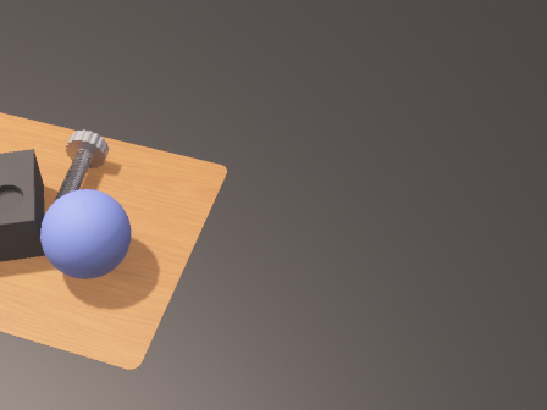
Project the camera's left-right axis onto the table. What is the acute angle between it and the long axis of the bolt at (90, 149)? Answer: approximately 79°
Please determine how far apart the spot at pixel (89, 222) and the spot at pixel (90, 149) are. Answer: approximately 12.7 cm
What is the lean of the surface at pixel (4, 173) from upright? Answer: approximately 90°
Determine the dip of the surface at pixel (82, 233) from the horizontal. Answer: approximately 38°
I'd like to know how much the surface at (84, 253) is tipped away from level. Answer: approximately 63°
